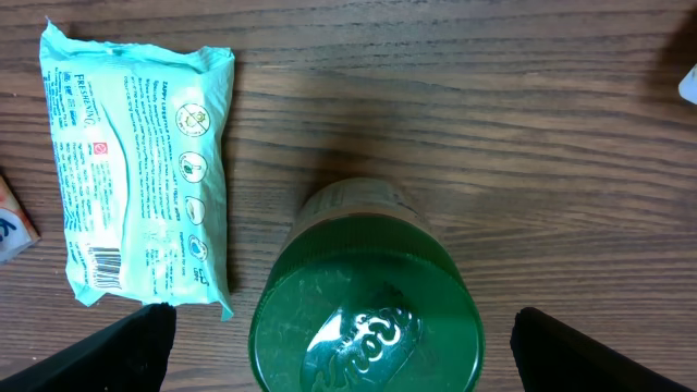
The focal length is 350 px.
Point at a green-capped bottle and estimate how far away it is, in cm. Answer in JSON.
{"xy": [365, 294], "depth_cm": 8.7}
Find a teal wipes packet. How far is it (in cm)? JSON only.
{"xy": [142, 163], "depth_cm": 14.8}
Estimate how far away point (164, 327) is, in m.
0.092
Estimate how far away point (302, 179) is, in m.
0.171
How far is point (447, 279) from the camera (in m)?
0.088
